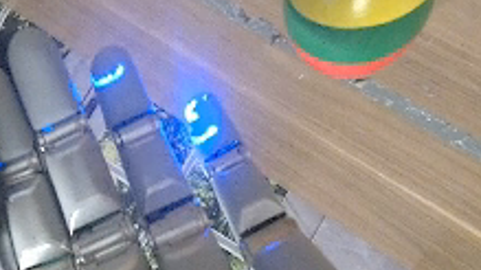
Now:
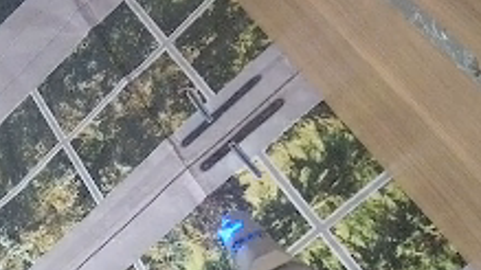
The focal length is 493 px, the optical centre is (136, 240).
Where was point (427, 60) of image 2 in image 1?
[205, 21]
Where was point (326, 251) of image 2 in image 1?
hidden
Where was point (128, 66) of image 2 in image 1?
out of view
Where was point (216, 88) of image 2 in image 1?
hidden
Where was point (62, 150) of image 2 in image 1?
out of view
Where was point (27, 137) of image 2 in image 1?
out of view
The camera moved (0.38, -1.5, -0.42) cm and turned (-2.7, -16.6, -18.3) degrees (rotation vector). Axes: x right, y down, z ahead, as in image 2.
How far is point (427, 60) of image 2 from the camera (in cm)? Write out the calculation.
Match in image 1: (205, 21)
Lens distortion: small, but non-square pixels can throw off triangulation
Depth by eye: about 31.6 cm
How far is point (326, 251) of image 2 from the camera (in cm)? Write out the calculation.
Match in image 1: hidden, so can't triangulate
Depth by eye: about 53.1 cm
